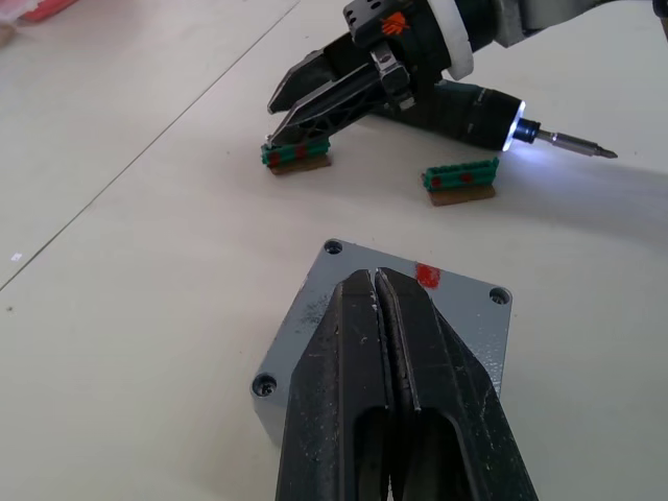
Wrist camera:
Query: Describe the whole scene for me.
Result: Two black robot grippers are working over a pale table, one in the foreground and another reaching in from the top. A grey box with a red mark on it sits under the nearer gripper. Two small green pieces on brown bases and a dark electric screwdriver with a light shining lie further back.
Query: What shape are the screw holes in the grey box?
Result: The screw holes are round.
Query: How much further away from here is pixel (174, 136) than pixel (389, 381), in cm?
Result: 24.1 cm
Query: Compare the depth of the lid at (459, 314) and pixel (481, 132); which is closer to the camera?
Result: The lid at (459, 314)
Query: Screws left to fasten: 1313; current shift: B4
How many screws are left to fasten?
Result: There are 1313 screws left to fasten.
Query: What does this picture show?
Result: It shows two robot grippers at a light-coloured table with a grey box, two small green parts and a powered screwdriver.
